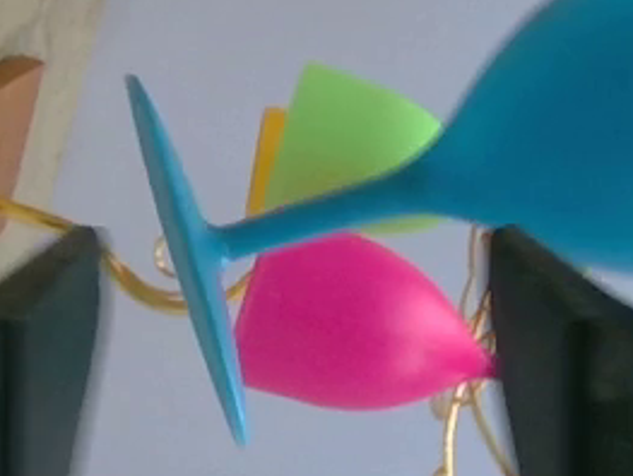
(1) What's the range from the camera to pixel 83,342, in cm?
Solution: Depth: 13.6 centimeters.
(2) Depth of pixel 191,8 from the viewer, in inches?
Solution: Its depth is about 33.0 inches.
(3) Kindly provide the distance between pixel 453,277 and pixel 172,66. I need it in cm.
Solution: ~33.0 centimeters
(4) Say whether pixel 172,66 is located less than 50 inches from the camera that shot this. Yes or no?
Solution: Yes.
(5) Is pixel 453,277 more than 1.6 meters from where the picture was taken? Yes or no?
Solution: No.
